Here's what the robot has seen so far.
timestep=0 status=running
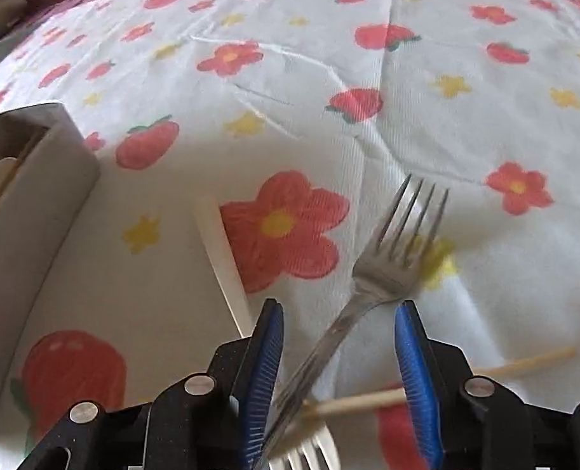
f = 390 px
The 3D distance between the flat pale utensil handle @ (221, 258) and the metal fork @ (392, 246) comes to 0.08 m.
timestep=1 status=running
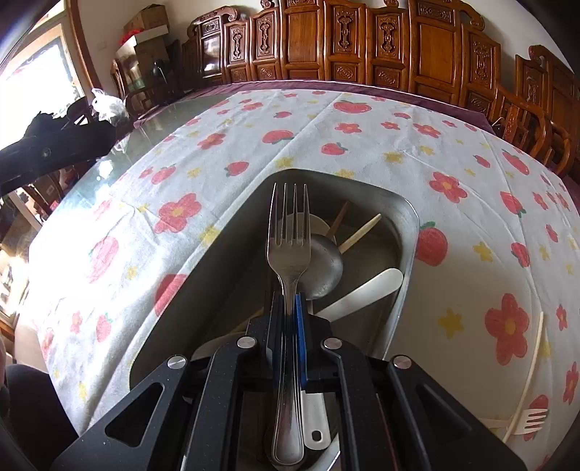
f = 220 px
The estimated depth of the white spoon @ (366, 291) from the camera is 0.13 m.
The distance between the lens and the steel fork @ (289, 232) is 0.14 m.
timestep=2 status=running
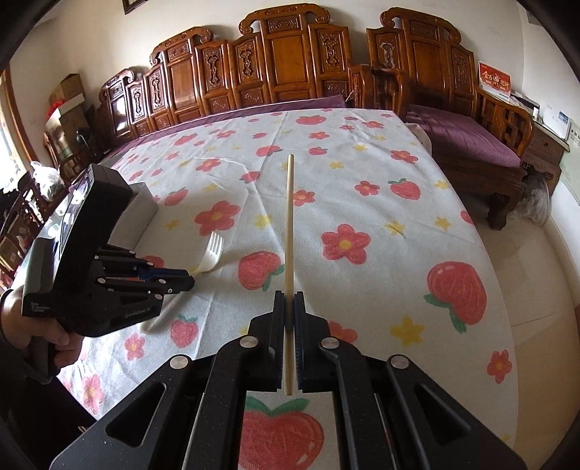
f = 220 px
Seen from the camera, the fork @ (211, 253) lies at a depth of 0.26 m.
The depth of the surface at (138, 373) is 0.17 m.
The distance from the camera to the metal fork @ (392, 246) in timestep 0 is 0.17 m.
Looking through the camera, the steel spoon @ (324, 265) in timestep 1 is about 0.15 m away.
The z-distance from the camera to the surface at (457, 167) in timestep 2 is 0.62 m.
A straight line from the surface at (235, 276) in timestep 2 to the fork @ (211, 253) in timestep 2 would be 0.05 m long.
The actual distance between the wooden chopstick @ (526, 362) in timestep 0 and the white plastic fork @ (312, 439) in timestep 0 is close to 0.09 m.
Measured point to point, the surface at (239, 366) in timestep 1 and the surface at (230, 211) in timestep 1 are 0.19 m apart.
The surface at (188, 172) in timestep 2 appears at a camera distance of 0.42 m.
